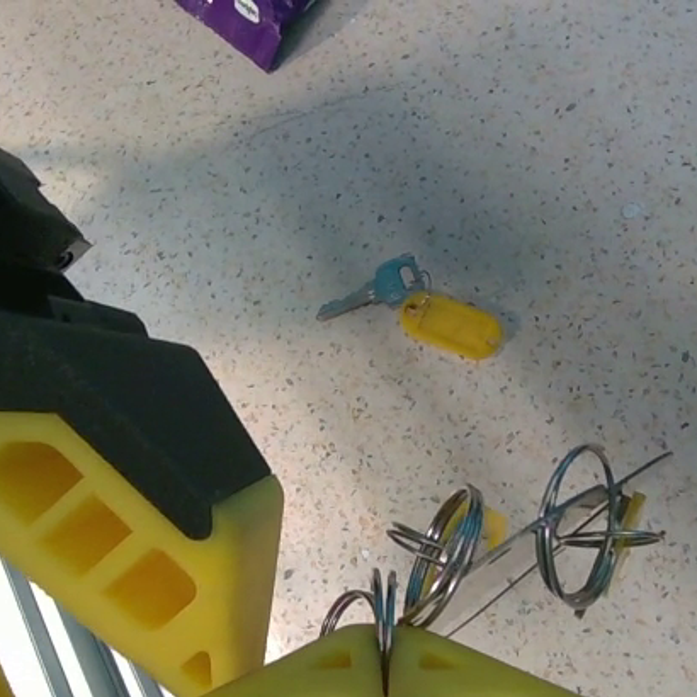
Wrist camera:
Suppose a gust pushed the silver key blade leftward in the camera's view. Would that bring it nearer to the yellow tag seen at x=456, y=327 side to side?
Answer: no
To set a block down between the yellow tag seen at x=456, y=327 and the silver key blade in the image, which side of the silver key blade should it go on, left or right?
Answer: right
